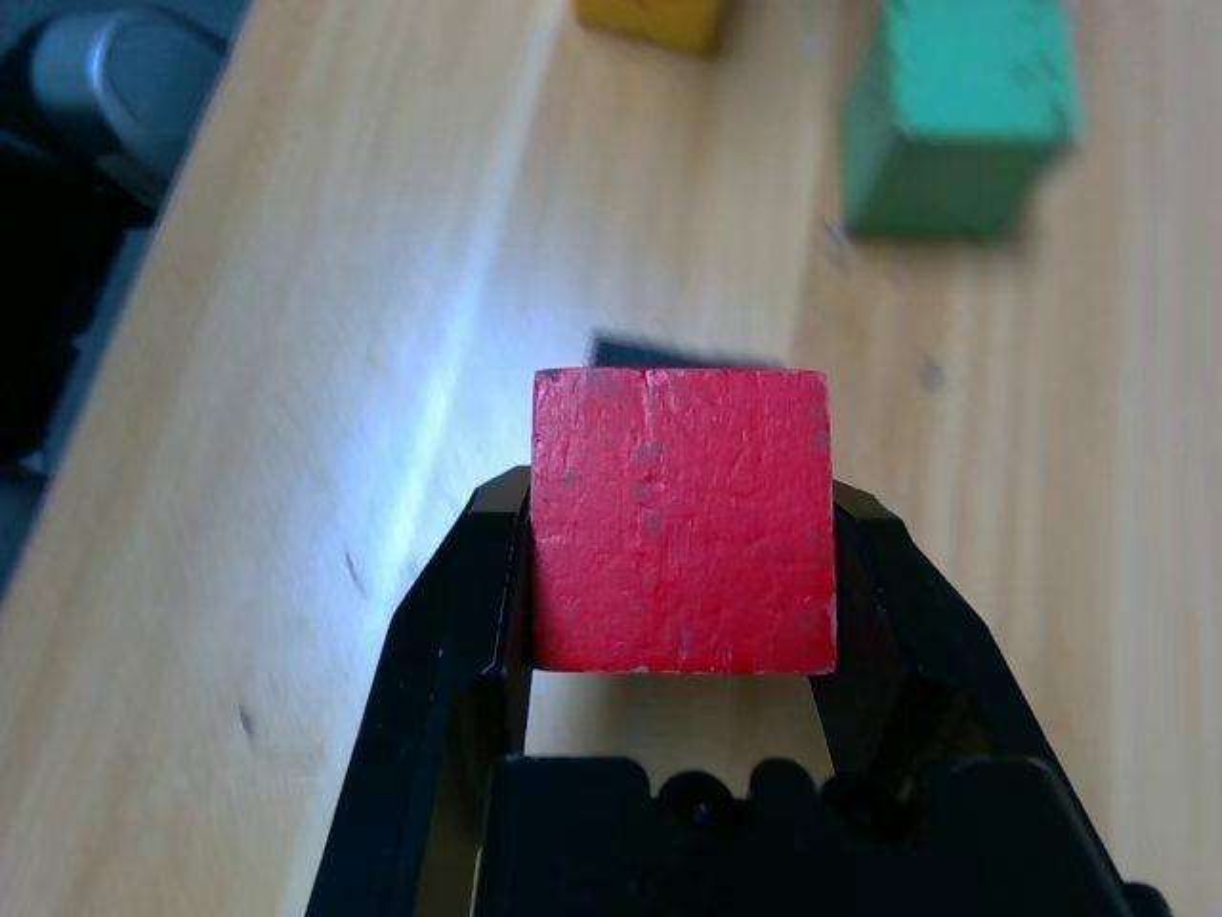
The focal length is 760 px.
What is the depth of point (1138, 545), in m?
0.171
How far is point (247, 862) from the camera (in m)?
0.159
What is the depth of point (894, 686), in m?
0.085
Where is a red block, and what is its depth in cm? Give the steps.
Location: (684, 522)
Endpoints: (529, 521), (833, 521)
Apparent size = 833 - 529 = 304 px
Actual size: about 4.2 cm
Depth = focal length * actual size / apparent size = 760 * 4.2 / 304 = 10.5 cm
